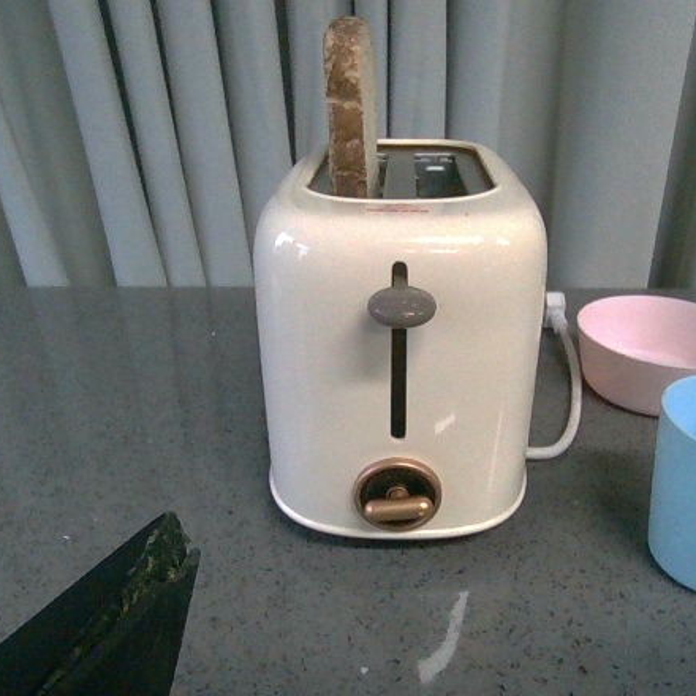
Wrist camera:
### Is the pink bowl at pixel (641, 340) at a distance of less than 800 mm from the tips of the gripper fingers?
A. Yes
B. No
A. Yes

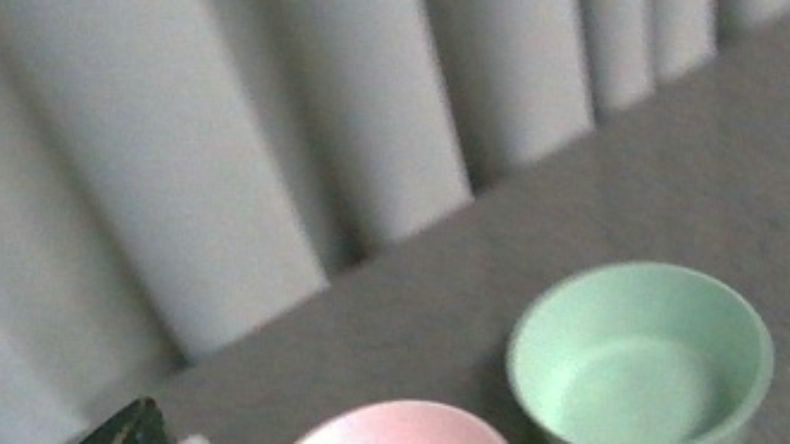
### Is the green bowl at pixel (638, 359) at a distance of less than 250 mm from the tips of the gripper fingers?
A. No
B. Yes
A. No

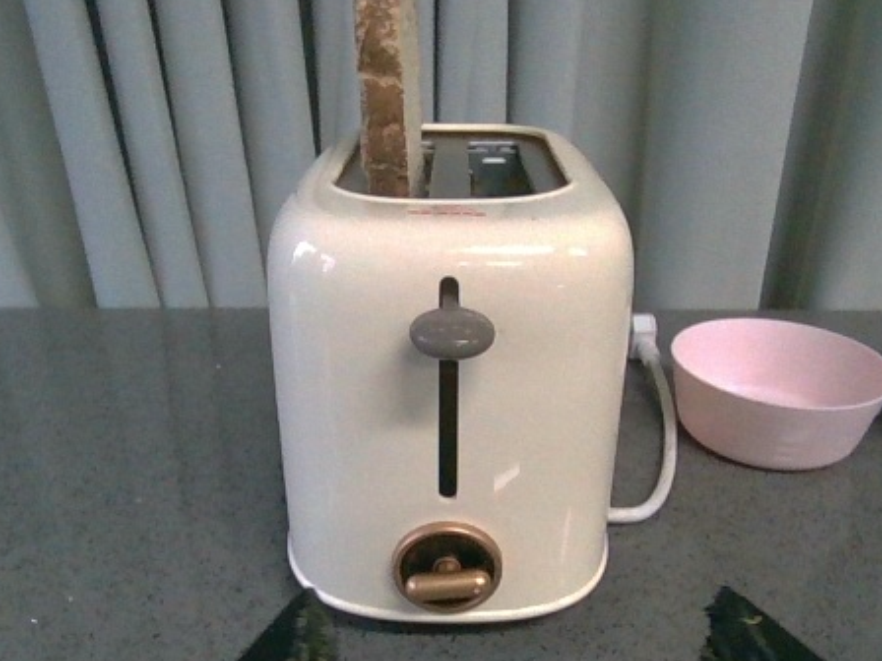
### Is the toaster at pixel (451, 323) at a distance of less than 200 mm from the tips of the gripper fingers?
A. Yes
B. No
A. Yes

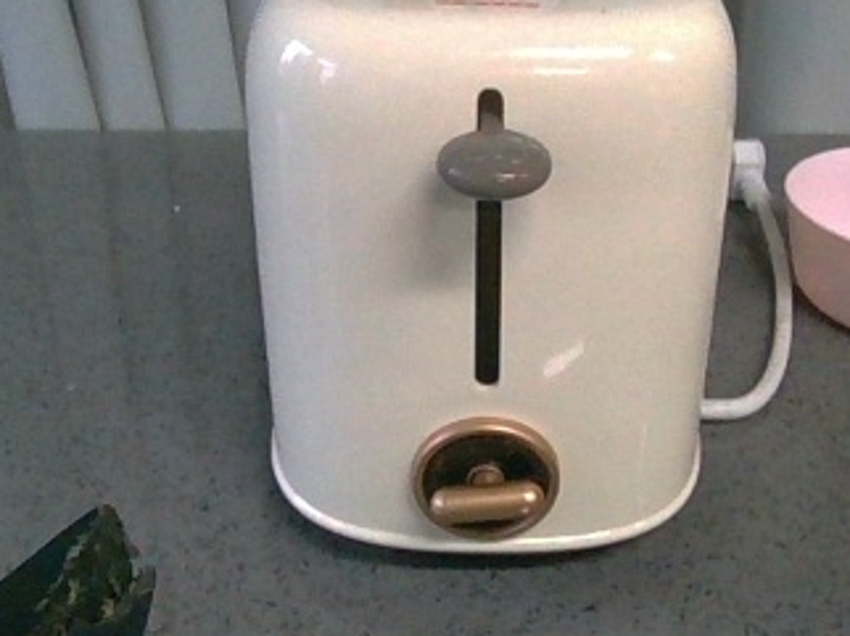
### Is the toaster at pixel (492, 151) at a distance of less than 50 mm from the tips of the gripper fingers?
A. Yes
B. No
B. No

